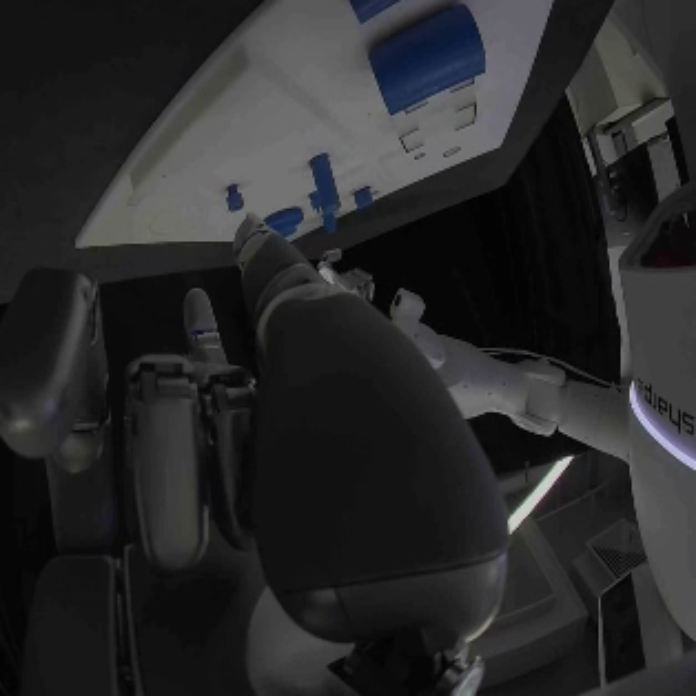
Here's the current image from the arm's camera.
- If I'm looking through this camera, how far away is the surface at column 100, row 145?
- 120 millimeters
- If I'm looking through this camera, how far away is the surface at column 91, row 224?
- 178 millimeters
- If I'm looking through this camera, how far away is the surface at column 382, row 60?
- 135 millimeters
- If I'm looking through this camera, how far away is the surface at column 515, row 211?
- 1283 millimeters
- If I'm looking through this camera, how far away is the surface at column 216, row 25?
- 95 millimeters
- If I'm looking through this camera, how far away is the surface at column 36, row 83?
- 60 millimeters
